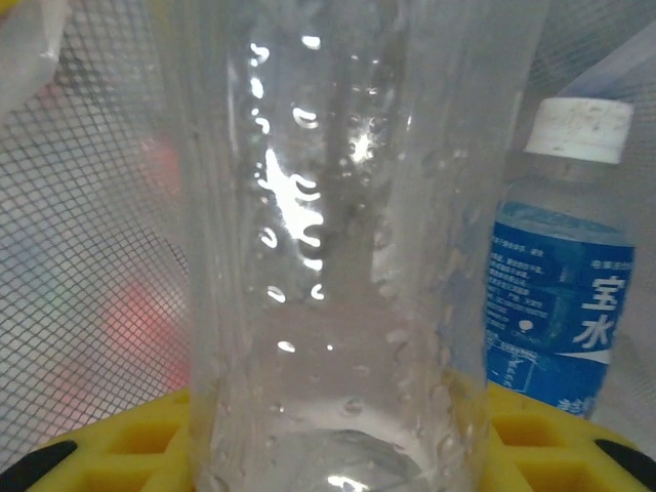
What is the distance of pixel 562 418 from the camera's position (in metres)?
0.069

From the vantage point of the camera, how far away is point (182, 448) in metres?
0.062

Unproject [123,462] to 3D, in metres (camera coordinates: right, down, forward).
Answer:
(-0.030, 0.032, 0.058)

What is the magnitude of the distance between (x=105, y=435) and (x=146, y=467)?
0.013 metres

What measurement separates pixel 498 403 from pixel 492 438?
0.012 m

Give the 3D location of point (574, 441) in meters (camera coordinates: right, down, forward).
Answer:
(0.039, 0.031, 0.062)

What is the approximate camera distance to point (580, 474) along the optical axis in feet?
0.185

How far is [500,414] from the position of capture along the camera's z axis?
7.2cm

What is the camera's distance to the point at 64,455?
60 millimetres

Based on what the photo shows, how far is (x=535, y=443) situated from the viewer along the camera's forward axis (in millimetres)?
67

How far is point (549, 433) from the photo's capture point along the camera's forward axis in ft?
0.215

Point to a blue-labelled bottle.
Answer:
[558,308]

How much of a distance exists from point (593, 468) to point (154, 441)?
7.0 centimetres

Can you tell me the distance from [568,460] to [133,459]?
6.4cm

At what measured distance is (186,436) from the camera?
0.224 ft
